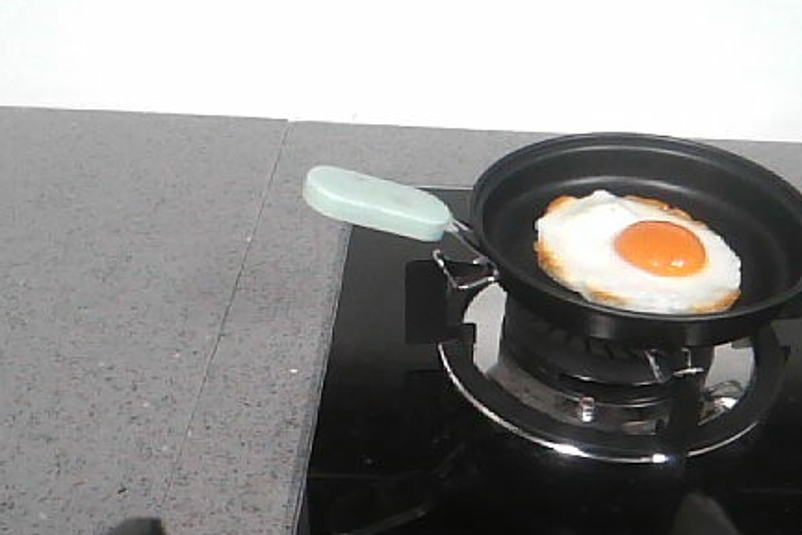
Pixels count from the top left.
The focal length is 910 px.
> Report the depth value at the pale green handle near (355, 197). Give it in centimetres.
about 37.9cm
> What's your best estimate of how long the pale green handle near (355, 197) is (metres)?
about 0.064m
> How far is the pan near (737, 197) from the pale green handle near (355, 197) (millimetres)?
about 206mm
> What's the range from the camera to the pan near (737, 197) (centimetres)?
about 46.5cm
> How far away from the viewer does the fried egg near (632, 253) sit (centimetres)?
about 42.2cm
